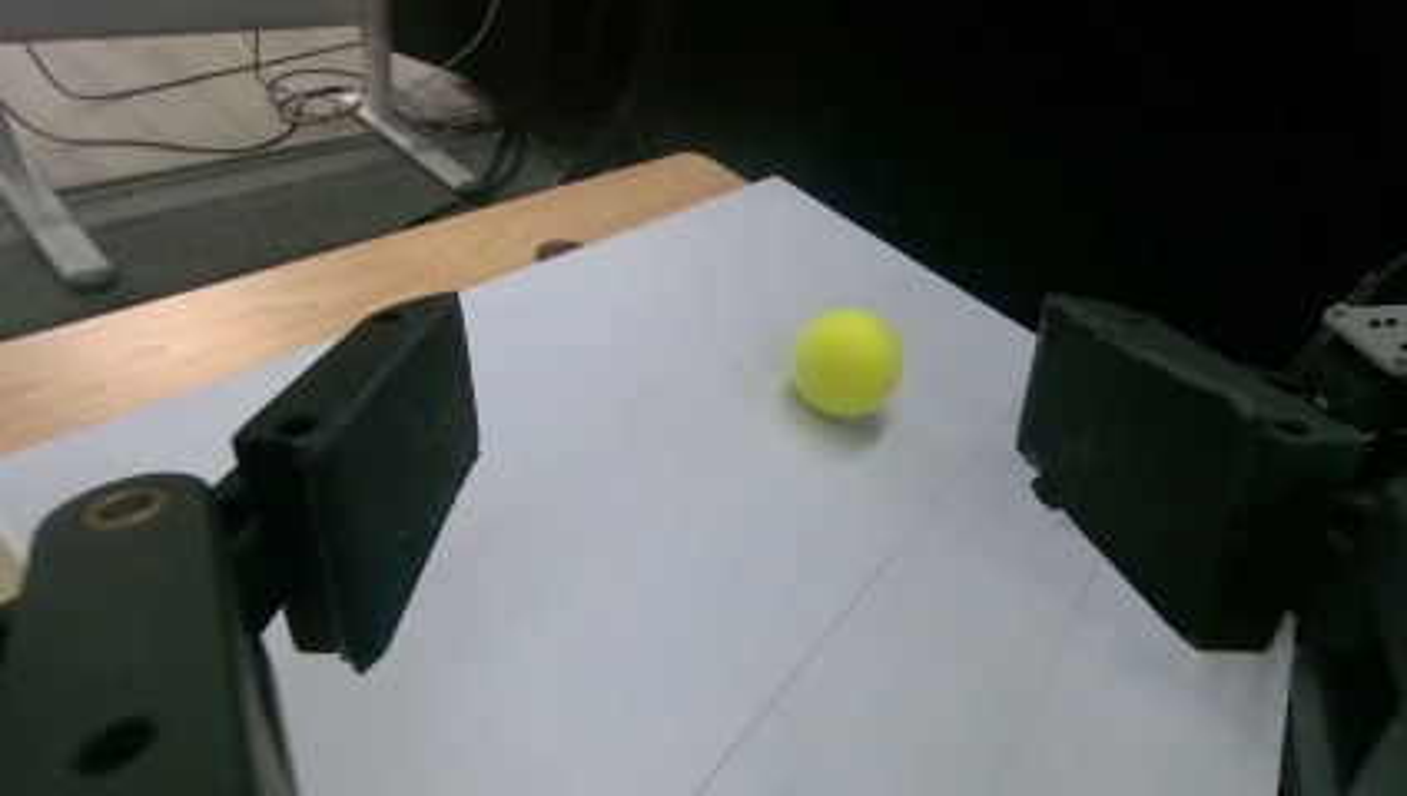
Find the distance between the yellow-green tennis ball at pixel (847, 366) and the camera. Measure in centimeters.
Depth: 41.8 cm.
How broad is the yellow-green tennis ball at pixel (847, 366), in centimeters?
That'd be about 6.3 cm.
